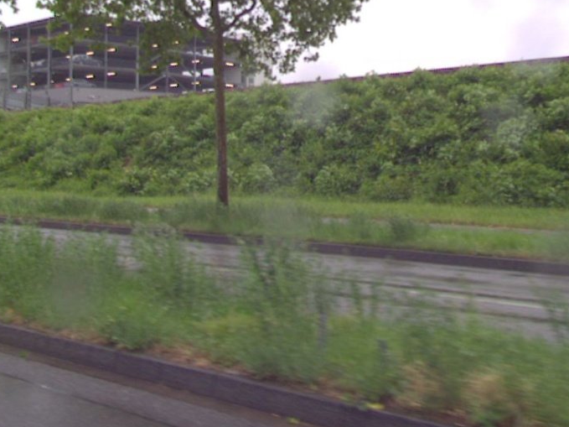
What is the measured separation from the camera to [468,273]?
12.9m

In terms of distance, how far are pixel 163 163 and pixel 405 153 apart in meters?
14.3

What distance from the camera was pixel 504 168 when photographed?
26875mm

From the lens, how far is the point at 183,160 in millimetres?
41186

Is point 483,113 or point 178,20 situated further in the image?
point 483,113

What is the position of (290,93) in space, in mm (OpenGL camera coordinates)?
(316, 5896, -41902)

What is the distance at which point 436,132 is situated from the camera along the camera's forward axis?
31184 mm

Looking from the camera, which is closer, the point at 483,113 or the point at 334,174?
the point at 483,113

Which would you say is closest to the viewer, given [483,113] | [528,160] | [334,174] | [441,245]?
[441,245]

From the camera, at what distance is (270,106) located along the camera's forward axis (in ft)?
136

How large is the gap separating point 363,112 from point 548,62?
8269 mm

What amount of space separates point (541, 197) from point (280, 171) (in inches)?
498

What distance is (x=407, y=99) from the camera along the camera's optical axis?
3510cm

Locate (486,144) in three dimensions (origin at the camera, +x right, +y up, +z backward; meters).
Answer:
(7.00, 2.32, -28.80)

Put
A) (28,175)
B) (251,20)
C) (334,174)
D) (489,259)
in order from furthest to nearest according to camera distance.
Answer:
(28,175) → (334,174) → (251,20) → (489,259)

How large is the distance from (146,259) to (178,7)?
13.3m

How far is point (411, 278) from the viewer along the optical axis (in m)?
13.9

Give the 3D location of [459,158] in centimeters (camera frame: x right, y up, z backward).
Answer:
(624, 193, -2964)

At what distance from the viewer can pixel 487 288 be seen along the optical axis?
1322 cm

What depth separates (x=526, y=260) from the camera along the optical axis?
489 inches

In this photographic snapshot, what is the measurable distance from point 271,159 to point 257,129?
268 cm

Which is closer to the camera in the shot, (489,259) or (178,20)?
(489,259)

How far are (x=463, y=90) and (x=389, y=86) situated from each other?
5.52m
